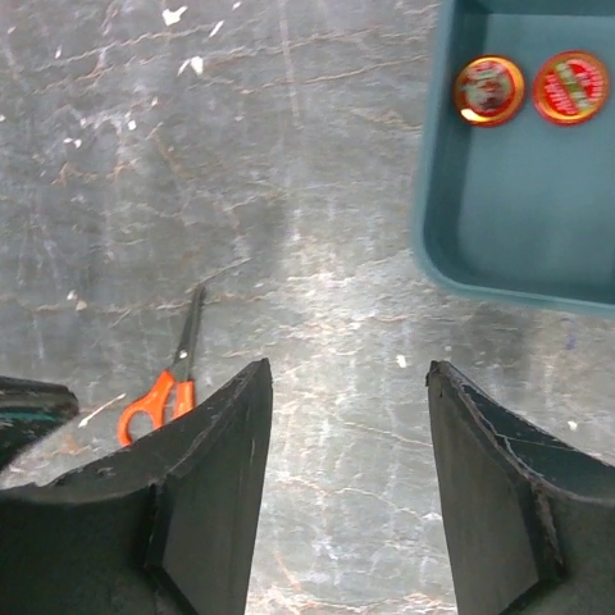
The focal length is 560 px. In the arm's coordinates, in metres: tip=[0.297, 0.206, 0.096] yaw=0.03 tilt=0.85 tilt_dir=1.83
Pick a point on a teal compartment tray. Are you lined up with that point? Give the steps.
Teal compartment tray: at (555, 229)
Where the gripper would land if it went straight down: (403, 335)
Gap right in the picture ≈ 0.059 m
Gap up in the picture ≈ 0.042 m
Picture right, in the arm's axes = (cos(yaw), sin(yaw)) = (cos(0.03), sin(0.03)) = (1.000, 0.030)
Picture up, in the arm's axes = (-sin(yaw), cos(yaw)) = (-0.030, 1.000)
Move = gap right × picture right + gap up × picture up = 0.059 × (1.000, 0.030) + 0.042 × (-0.030, 1.000) = (0.058, 0.044) m
Goal = tip + move = (0.297, 0.206) + (0.058, 0.044) = (0.355, 0.250) m
Length of the move = √(0.058² + 0.044²) = 0.073 m
Lined up (within 0.02 m)? 0.073 ≥ 0.02, so no
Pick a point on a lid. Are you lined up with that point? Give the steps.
Lid: at (491, 77)
Where the gripper would land if it went straight down: (403, 335)
Gap right in the picture ≈ 0.035 m
Gap up in the picture ≈ 0.099 m
Picture right, in the arm's axes = (cos(yaw), sin(yaw)) = (cos(0.03), sin(0.03)) = (1.000, 0.030)
Picture up, in the arm's axes = (-sin(yaw), cos(yaw)) = (-0.030, 1.000)
Move = gap right × picture right + gap up × picture up = 0.035 × (1.000, 0.030) + 0.099 × (-0.030, 1.000) = (0.032, 0.100) m
Goal = tip + move = (0.297, 0.206) + (0.032, 0.100) = (0.329, 0.306) m
Length of the move = √(0.032² + 0.100²) = 0.105 m
Lined up (within 0.02 m)? 0.105 ≥ 0.02, so no
